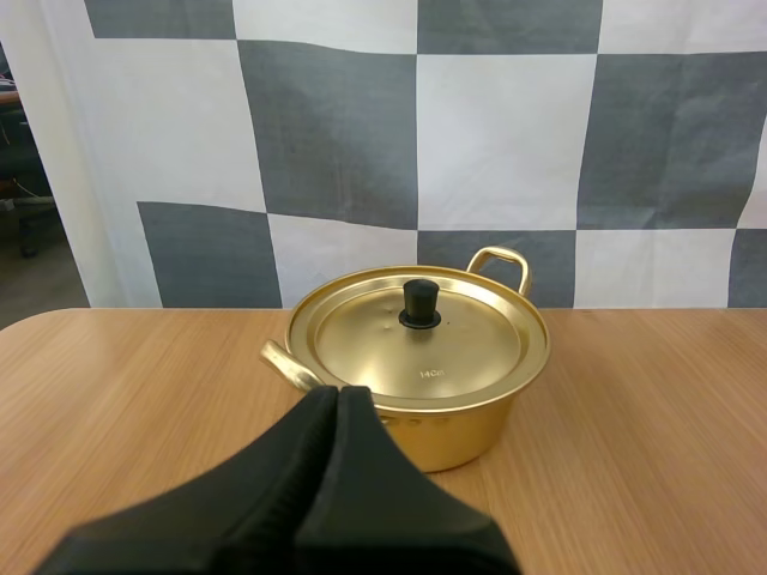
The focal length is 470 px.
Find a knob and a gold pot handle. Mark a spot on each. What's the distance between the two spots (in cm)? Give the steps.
Knob: at (420, 314), depth ≈ 29.7 cm
Gold pot handle: at (488, 252), depth ≈ 37.1 cm
Offset in the image plane ≈ 7.4 cm
Depth offset = 37.1 - 29.7 = 7.4 cm
Straight-line distance = √(offset in the image plane² + depth offset²) = √(7.4² + 7.4²) = 10.5 cm
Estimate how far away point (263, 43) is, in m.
0.40
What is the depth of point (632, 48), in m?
0.40
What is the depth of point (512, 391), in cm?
24.8
